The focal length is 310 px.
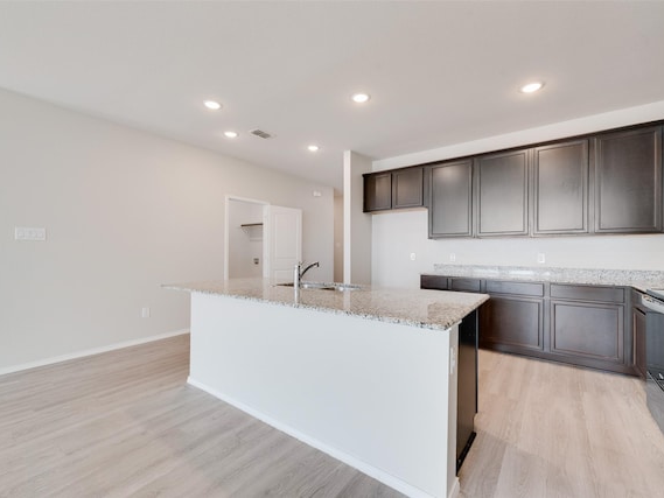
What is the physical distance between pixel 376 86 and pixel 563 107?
6.32 ft

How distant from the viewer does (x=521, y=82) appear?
2.56 m

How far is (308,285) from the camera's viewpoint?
2.90m

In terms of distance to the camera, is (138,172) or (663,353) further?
(138,172)

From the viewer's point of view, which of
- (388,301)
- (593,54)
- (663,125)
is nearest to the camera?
(388,301)

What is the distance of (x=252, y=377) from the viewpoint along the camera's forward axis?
223 cm

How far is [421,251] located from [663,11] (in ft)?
10.0

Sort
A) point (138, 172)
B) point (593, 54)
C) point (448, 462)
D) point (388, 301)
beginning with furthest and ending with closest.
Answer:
1. point (138, 172)
2. point (593, 54)
3. point (388, 301)
4. point (448, 462)

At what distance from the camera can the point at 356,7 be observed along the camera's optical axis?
1808mm

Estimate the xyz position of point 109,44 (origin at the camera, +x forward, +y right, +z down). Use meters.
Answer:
(2.18, -1.56, -1.43)

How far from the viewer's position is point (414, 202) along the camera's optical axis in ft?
13.7

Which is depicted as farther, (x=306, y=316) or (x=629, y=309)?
(x=629, y=309)

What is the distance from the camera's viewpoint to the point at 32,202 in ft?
9.90

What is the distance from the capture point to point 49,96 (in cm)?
295

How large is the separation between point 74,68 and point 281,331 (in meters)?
2.66

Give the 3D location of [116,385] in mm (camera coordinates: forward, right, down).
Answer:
(2645, -1839, 1166)

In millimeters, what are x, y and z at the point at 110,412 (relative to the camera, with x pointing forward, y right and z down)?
(2213, -1580, 1167)

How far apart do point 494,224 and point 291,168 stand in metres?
3.37

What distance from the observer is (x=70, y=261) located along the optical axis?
128 inches

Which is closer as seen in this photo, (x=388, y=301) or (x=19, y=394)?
(x=388, y=301)

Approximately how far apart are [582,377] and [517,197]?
1.89 metres

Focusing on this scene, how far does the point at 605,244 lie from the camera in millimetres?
3250

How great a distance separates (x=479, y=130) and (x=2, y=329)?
525 centimetres
